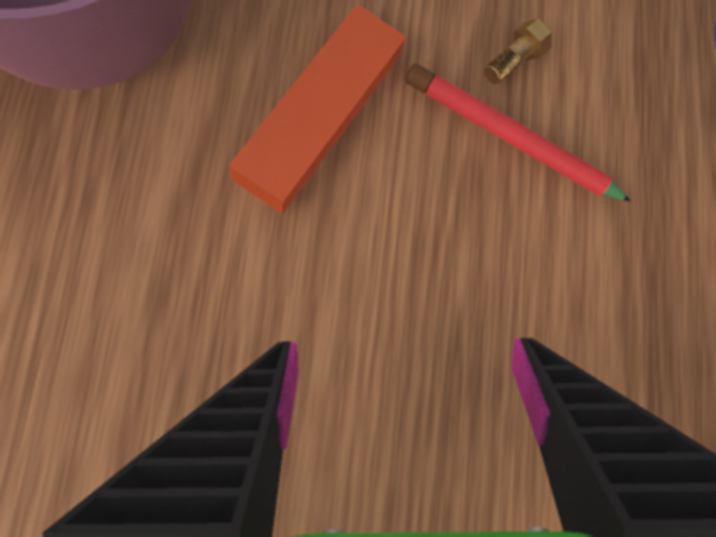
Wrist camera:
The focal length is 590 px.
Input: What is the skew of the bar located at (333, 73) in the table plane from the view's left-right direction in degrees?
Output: 57°
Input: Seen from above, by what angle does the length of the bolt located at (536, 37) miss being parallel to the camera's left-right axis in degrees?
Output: 44°
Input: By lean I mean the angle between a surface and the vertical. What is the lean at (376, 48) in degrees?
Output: 90°
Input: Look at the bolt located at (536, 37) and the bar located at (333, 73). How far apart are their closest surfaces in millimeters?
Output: 40 mm
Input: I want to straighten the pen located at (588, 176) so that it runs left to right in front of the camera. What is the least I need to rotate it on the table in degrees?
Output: 29°
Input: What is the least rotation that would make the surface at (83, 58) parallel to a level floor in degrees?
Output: 79°
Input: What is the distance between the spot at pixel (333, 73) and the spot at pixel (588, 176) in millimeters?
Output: 124 mm
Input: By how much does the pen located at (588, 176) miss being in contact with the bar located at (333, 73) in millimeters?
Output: 8 mm
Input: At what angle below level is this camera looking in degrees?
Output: 75°
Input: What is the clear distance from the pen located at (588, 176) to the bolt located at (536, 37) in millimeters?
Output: 12 mm
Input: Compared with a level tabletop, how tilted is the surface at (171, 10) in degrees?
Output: 79°
